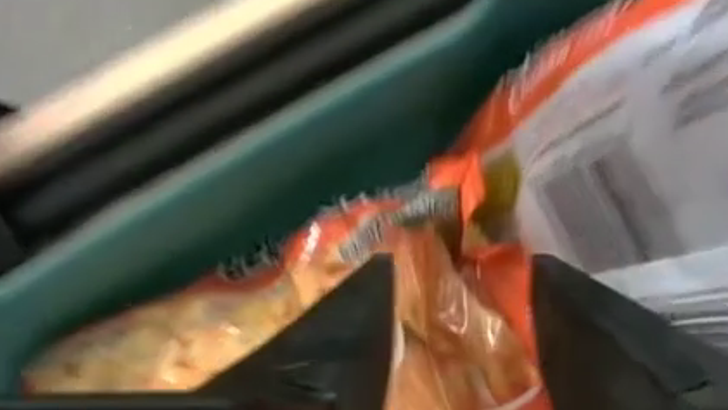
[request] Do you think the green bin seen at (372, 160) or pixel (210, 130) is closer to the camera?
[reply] green bin seen at (372, 160)
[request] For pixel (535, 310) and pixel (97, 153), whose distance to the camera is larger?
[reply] pixel (97, 153)
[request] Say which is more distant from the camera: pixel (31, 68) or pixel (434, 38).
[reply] pixel (31, 68)
